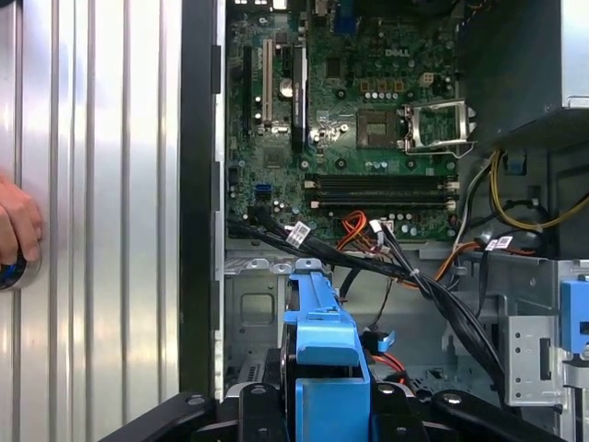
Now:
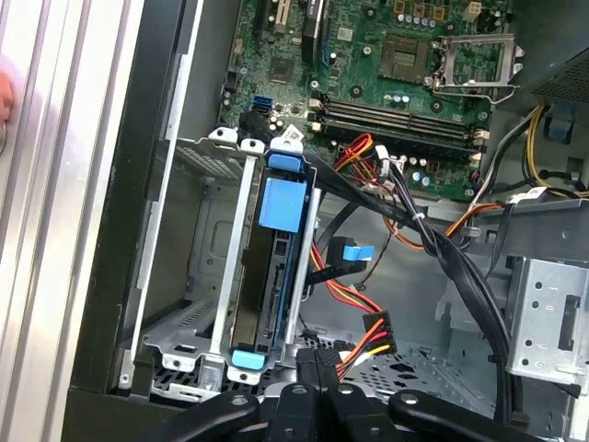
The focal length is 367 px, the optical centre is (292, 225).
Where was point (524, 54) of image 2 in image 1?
[475, 114]
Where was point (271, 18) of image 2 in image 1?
[257, 116]
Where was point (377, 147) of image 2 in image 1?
[371, 222]
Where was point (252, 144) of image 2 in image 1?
[281, 267]
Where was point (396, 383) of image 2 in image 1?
hidden
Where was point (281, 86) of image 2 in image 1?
[276, 170]
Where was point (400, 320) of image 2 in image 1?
[413, 349]
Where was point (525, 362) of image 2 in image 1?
[518, 395]
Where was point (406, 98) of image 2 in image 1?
[384, 164]
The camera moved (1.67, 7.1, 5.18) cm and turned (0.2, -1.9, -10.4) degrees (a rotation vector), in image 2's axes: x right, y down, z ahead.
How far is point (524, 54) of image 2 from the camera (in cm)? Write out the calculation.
Match in image 1: (475, 114)
Lens distortion: small
With the camera's turn undone = (475, 114) rotated by (-0.2, 1.9, 10.4) degrees = (508, 150)
Parallax in y = 150 - 54 = 96 px
Pixels from centre = 150 - 225 = -75 px
Depth = (focal length * move down - pixels from centre * move ahead) / parallax = (367 * 7.1 - (-75) * 5.18) / 96 = (2605.7 - (-388.5)) / 96 = 2994.2 / 96 = 31.2 cm
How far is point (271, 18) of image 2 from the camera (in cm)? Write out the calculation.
Match in image 1: (257, 116)
Lens distortion: small
With the camera's turn undone = (257, 116) rotated by (-0.2, 1.9, 10.4) degrees = (289, 114)
Parallax in y = 114 - 18 = 96 px
Pixels from centre = 114 - 225 = -111 px
Depth = (focal length * move down - pixels from centre * move ahead) / parallax = (367 * 7.1 - (-111) * 5.18) / 96 = (2605.7 - (-574.98)) / 96 = 3180.68 / 96 = 33.1 cm
